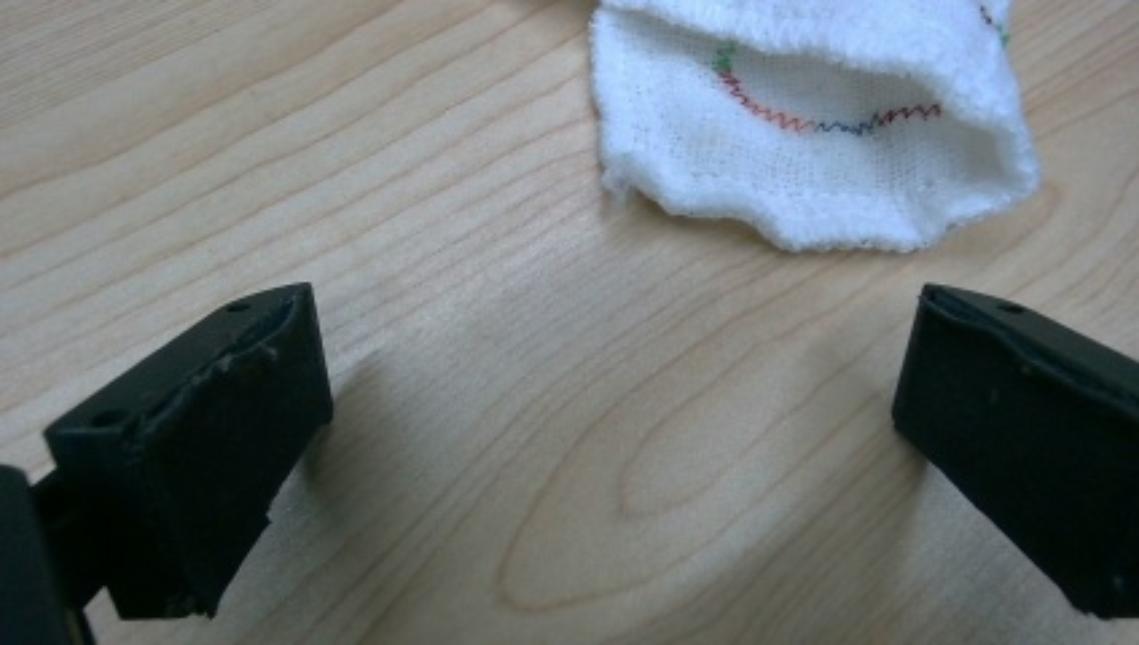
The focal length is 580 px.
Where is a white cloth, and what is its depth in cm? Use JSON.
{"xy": [812, 116], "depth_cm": 11.2}
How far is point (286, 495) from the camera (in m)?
0.09
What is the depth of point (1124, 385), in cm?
5.7
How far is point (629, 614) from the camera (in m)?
0.08
